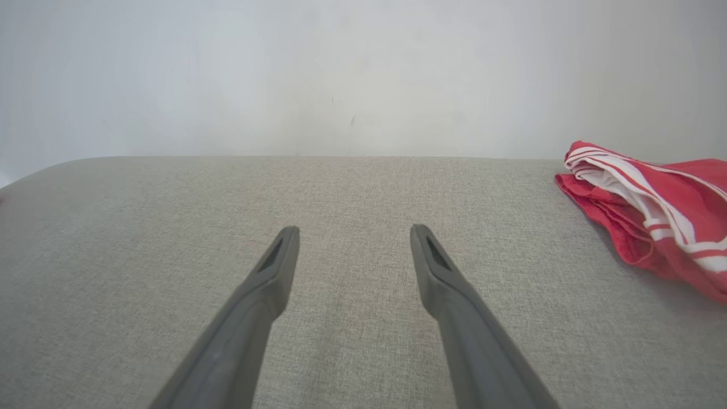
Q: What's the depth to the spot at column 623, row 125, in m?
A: 0.399 metres
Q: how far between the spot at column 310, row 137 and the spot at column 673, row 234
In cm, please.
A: 48.7 centimetres
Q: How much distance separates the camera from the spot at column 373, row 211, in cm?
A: 24.1 centimetres
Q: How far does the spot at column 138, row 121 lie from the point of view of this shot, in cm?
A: 56.4 centimetres
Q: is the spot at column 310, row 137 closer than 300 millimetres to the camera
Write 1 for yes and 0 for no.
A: 0
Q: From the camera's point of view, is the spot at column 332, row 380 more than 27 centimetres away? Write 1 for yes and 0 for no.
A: 0
